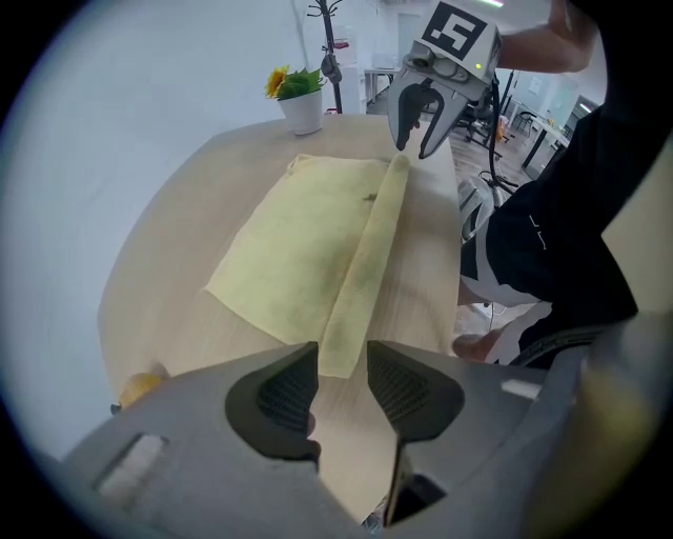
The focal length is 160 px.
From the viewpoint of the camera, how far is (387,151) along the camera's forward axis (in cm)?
25.4

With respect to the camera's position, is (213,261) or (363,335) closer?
(363,335)

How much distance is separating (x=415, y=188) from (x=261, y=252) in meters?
0.23

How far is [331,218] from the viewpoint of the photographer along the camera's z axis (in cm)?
19.7

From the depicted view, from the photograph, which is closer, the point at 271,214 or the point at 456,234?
the point at 456,234

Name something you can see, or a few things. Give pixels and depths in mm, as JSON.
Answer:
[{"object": "roll", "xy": [370, 247], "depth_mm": 169}]

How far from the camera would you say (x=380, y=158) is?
0.24 metres

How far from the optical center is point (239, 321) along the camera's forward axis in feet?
0.51

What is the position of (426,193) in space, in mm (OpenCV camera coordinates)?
(125, -103, 198)

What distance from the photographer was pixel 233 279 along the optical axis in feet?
0.59

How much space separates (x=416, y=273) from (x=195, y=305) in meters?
0.28

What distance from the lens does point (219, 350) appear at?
14.4 centimetres

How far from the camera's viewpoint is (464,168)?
1.28 meters

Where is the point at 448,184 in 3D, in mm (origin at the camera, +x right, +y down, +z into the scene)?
(171, -126, 202)

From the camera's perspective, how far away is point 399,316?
5.50 inches

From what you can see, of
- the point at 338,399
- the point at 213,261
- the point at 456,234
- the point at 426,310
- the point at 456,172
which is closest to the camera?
the point at 338,399

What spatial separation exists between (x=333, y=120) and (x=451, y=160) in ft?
1.11

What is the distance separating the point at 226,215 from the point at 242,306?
6.83 inches
